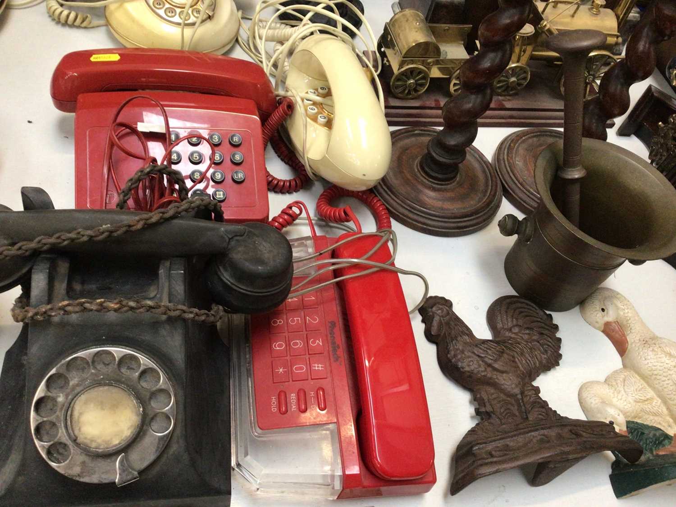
viewer distance to the cast iron rooster ornament seen at (x=512, y=393): 21.8 inches
viewer distance to point (x=73, y=242): 16.5 inches
viewer distance to point (x=488, y=357): 22.4 inches
viewer distance to point (x=380, y=246): 22.7 inches
